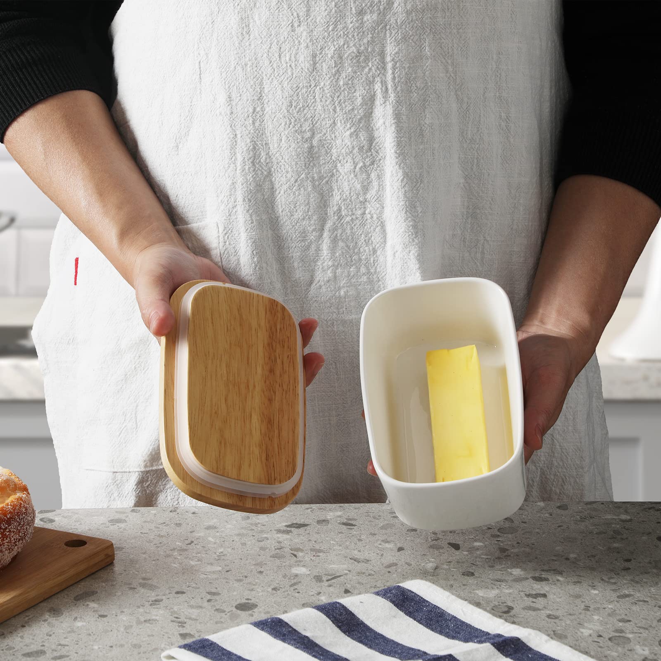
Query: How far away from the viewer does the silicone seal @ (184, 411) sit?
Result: about 82.7cm
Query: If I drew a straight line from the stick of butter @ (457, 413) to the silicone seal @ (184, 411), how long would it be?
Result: about 19.1cm
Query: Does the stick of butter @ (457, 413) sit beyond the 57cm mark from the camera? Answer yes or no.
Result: yes
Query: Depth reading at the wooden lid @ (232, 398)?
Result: about 85.9cm
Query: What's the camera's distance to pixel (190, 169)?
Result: about 101.8cm
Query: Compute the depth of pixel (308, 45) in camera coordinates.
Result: about 97.6cm
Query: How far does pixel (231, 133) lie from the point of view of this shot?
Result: about 99.4cm
